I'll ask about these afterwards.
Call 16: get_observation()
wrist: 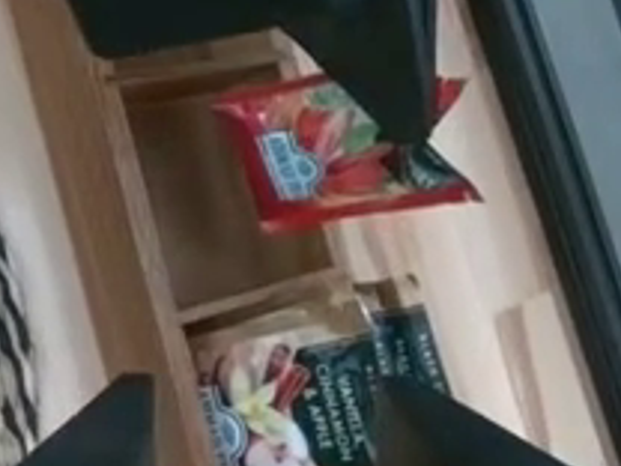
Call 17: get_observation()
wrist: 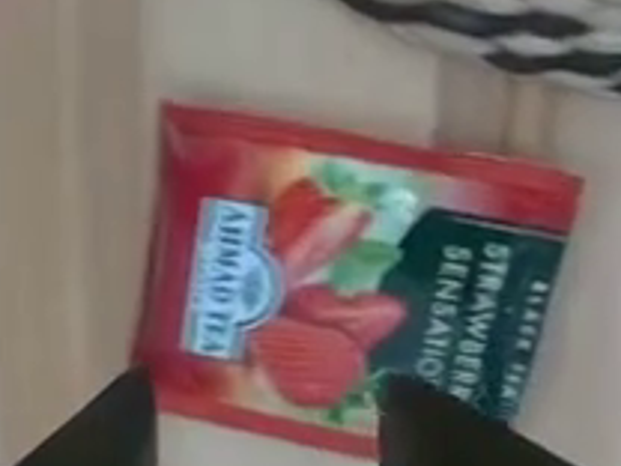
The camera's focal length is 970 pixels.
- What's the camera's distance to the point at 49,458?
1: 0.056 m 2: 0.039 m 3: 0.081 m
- 3
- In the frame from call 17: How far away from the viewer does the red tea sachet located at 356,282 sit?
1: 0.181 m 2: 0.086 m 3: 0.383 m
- 1
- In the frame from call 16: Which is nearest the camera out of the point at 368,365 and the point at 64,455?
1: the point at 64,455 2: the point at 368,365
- 1
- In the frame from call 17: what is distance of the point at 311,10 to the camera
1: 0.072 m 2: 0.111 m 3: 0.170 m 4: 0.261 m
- 3
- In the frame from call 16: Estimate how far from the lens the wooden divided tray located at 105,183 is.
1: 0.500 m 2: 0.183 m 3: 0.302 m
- 3
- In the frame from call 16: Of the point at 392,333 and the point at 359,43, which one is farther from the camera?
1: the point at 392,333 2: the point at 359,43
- 1
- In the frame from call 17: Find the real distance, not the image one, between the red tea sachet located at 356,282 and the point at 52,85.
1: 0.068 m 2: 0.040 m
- 1
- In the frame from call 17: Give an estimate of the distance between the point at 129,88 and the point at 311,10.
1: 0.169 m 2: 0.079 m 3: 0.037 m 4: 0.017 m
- 3
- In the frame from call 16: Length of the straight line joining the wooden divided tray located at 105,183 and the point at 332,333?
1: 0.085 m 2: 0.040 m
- 1
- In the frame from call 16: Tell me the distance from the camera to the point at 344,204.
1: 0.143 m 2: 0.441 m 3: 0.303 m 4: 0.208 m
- 3
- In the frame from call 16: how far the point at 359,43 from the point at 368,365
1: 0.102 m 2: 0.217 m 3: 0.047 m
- 1
